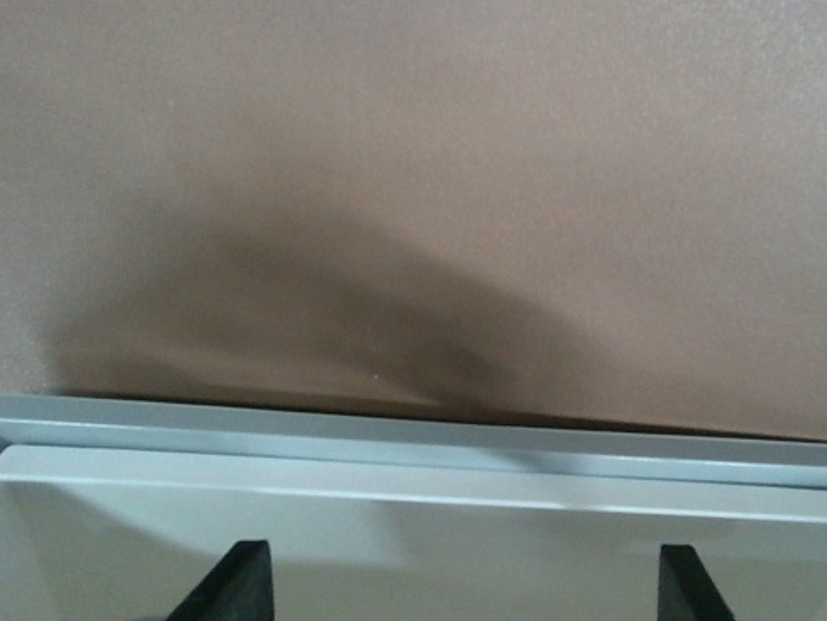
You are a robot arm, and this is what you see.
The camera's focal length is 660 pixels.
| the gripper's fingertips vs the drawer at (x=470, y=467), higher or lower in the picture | lower |
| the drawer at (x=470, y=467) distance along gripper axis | 2 cm |
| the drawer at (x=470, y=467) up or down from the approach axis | up |
